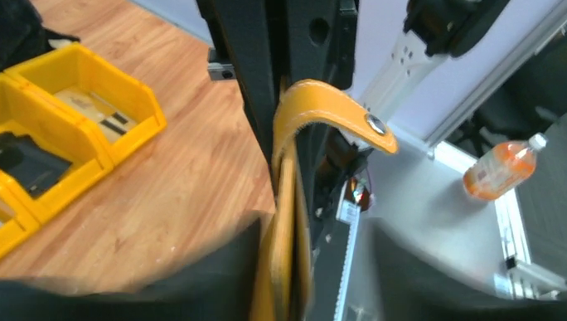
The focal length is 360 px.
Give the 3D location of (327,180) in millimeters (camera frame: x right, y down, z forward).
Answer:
(83, 38, 672)

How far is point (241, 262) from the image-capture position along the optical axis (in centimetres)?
9.2

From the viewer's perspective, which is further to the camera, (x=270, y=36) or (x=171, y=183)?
(x=171, y=183)

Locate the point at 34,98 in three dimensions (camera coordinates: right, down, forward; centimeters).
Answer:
(-33.1, -8.2, 50.7)

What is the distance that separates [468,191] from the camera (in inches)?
33.84

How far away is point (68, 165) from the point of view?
1.750 feet

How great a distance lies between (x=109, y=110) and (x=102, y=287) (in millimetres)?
300

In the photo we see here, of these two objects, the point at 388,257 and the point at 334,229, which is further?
the point at 334,229

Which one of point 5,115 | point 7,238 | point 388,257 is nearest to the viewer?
point 388,257

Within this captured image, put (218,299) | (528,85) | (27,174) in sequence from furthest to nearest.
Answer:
1. (528,85)
2. (27,174)
3. (218,299)

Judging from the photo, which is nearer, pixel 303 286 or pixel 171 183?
pixel 303 286

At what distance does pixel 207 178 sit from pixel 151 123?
12.6 cm

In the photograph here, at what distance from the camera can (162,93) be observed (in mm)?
703

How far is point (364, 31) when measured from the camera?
80.2 centimetres

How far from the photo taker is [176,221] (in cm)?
55.1

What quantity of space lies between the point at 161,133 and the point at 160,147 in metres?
0.03

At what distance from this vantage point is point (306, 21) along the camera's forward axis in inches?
5.13

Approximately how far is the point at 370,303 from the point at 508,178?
0.86 meters

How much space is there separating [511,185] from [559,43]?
2107mm

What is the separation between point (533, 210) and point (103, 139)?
2.96 m

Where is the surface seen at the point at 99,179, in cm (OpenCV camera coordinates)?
(-25.8, 2.8, 52.6)

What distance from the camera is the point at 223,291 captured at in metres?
0.07

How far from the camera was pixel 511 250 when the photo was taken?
31.34 inches
